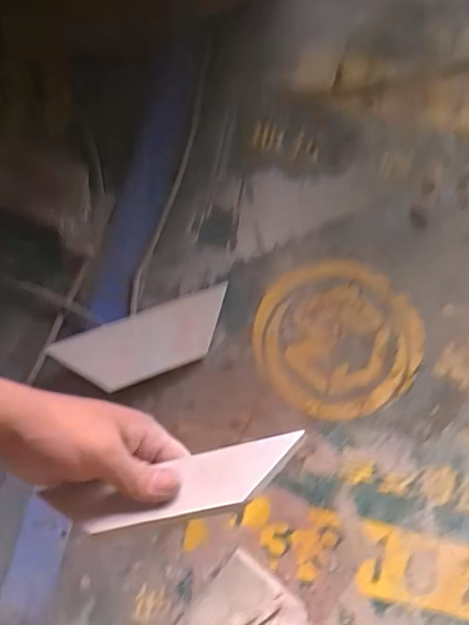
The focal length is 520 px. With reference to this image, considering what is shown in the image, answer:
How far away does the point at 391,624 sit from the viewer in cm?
45.5

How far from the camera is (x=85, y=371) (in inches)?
19.58

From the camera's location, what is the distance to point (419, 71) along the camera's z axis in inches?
23.50

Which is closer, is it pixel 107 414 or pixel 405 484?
pixel 107 414

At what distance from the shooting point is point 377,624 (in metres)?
0.454

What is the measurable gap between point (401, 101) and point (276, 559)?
49.5 centimetres

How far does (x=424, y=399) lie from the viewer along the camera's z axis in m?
0.511

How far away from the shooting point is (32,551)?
485 mm

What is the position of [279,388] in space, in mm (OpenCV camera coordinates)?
(45, 76, 513)

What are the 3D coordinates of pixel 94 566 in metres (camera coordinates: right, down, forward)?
(-0.132, 0.240, 0.479)

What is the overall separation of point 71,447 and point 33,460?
0.033 meters

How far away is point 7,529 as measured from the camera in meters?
0.490

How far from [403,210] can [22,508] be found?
1.589ft

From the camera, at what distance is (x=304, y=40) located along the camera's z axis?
63.6 cm

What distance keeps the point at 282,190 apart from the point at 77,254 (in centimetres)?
22.2

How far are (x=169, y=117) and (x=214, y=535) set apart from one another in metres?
0.501

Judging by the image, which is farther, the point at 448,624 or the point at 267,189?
the point at 267,189

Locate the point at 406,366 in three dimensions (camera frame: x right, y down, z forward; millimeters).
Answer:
(173, 55, 516)

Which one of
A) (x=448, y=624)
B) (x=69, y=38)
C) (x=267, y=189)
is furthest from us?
(x=69, y=38)

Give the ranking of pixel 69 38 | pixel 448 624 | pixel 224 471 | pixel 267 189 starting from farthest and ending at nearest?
pixel 69 38 → pixel 267 189 → pixel 448 624 → pixel 224 471

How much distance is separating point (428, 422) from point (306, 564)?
18.1 cm

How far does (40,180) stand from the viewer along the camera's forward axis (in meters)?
0.591
